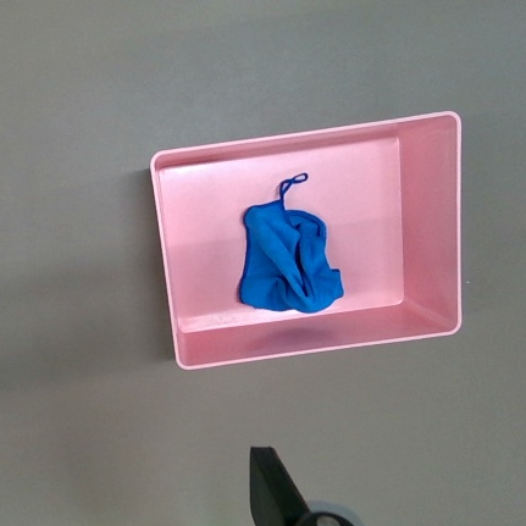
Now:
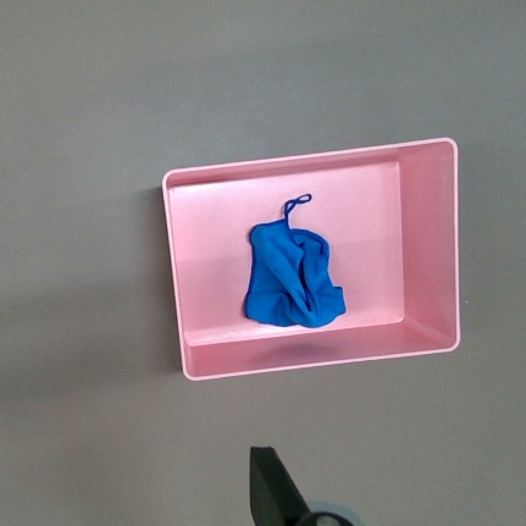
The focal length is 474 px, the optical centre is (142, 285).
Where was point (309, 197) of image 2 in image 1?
[305, 176]
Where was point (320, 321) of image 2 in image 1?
[317, 306]
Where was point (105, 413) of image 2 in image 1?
[98, 402]
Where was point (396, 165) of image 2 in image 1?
[395, 141]
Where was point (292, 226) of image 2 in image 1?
[287, 207]
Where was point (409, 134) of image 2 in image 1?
[410, 108]
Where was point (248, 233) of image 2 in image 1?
[242, 216]
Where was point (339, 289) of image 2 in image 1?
[337, 272]
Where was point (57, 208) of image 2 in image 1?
[43, 192]
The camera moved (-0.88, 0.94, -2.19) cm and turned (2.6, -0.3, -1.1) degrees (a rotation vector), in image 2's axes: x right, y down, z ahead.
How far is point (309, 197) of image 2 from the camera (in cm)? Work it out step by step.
In image 1: (305, 176)
Lens distortion: small
Corrected for the turn = (305, 176) rotated by (-2.6, 0.3, 1.1) degrees = (308, 201)
Disparity in y = 201 - 197 = 4 px, too small to triangulate
Estimated depth ≈ 60.9 cm
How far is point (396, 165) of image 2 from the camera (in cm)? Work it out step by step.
In image 1: (395, 141)
Lens distortion: small
Corrected for the turn = (395, 141) rotated by (-2.6, 0.3, 1.1) degrees = (398, 169)
Disparity in y = 169 - 165 = 4 px, too small to triangulate
Estimated depth ≈ 60.1 cm
